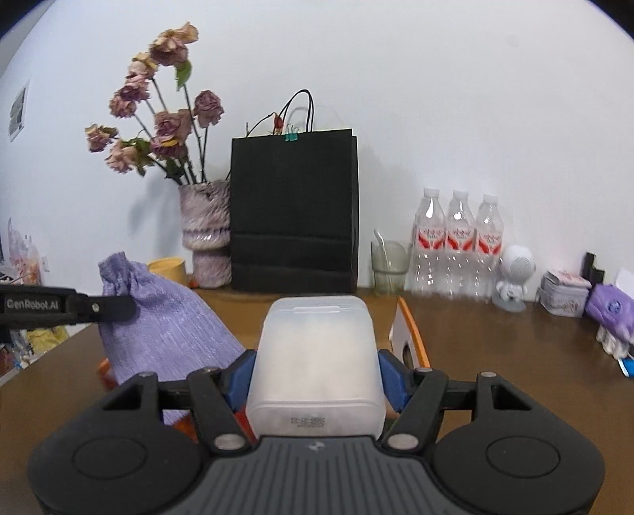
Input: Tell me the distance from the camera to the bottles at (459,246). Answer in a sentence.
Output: The camera depth at the bottles at (459,246) is 53.5 cm.
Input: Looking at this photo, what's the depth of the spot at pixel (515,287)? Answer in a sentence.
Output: Measured from the camera, the spot at pixel (515,287) is 52.7 cm away.
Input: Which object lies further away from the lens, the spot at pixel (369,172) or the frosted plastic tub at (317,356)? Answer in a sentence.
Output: Between the spot at pixel (369,172) and the frosted plastic tub at (317,356), the greater distance from the camera belongs to the spot at pixel (369,172).
